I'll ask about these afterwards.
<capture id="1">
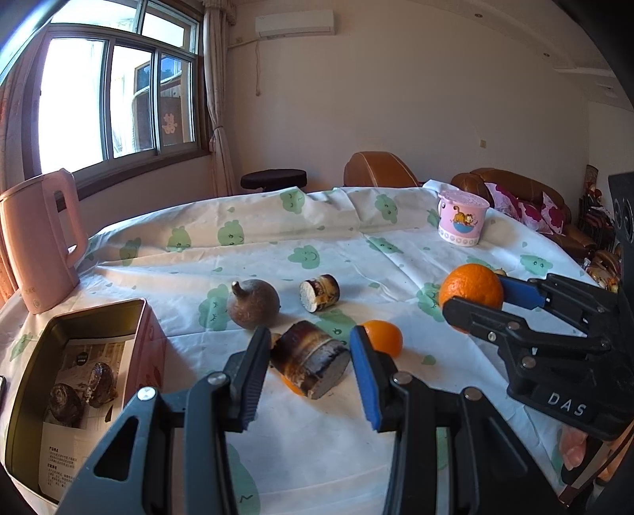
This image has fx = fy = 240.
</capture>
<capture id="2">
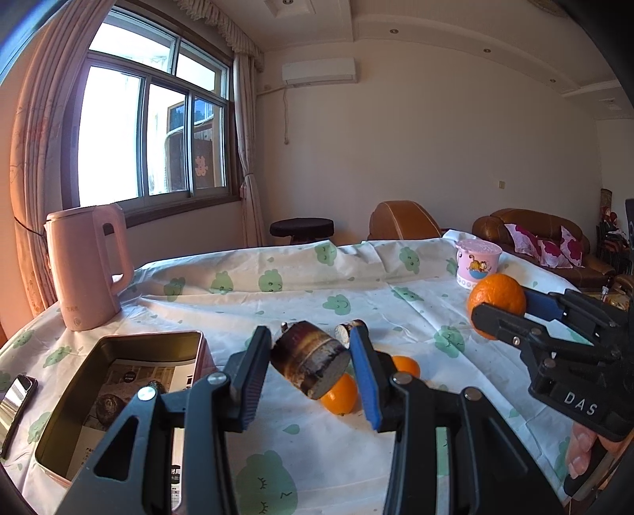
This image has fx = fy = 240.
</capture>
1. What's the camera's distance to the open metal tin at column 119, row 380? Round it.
20 centimetres
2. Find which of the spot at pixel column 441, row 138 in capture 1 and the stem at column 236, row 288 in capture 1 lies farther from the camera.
The spot at pixel column 441, row 138 in capture 1
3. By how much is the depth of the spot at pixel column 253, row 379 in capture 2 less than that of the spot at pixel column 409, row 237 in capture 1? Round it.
32 centimetres
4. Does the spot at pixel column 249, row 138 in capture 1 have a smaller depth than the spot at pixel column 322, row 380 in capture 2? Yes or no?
No
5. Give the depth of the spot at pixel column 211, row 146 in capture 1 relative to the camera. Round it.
196 centimetres
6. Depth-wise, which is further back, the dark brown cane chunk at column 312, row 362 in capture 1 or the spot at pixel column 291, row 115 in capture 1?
The spot at pixel column 291, row 115 in capture 1
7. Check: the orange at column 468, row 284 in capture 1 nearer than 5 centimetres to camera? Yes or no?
No
